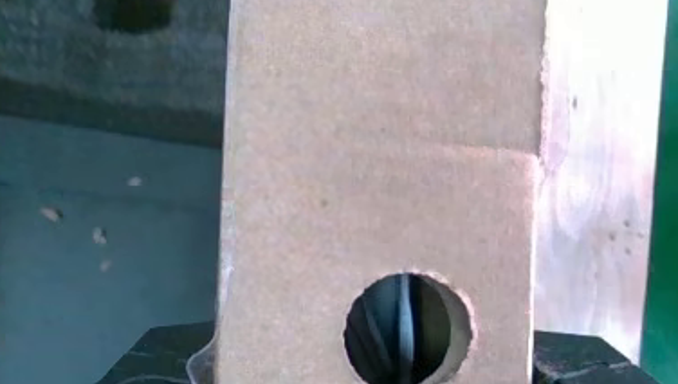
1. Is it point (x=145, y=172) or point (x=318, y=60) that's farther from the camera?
point (x=145, y=172)
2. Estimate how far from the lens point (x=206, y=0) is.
about 41.4cm
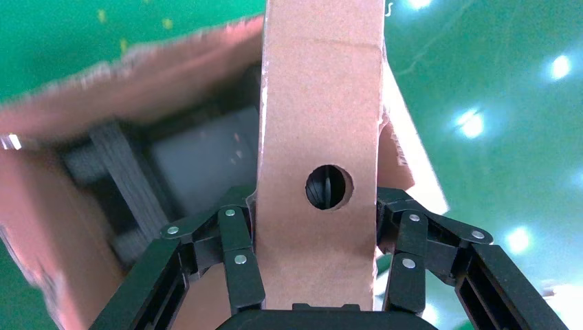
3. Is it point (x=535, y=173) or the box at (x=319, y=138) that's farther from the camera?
point (x=535, y=173)
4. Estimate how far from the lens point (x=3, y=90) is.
about 43.0cm
